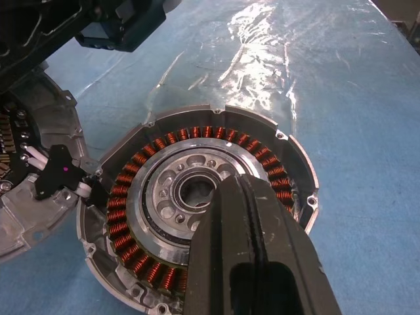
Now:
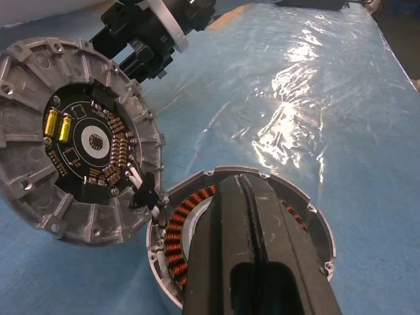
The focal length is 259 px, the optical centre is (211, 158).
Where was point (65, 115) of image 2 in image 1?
out of view
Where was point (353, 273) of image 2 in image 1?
[343, 208]
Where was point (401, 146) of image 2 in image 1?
[374, 68]
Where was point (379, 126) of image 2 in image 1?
[348, 52]
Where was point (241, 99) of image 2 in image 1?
[195, 48]
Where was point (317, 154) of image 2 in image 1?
[287, 90]
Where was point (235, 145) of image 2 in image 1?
[194, 96]
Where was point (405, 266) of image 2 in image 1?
[397, 188]
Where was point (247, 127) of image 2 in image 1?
[205, 75]
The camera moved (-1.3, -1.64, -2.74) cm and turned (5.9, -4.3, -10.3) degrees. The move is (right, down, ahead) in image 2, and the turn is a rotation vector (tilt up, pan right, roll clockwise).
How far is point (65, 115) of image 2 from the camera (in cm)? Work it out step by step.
In image 1: out of view, so can't triangulate
Depth: about 10.8 cm
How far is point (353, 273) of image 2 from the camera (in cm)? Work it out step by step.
In image 1: (343, 208)
Lens distortion: small
Corrected for the turn = (343, 208) rotated by (-5.9, 4.3, 10.3) degrees = (358, 266)
Disparity in y = 266 - 273 = -7 px, too small to triangulate
Depth: about 14.6 cm
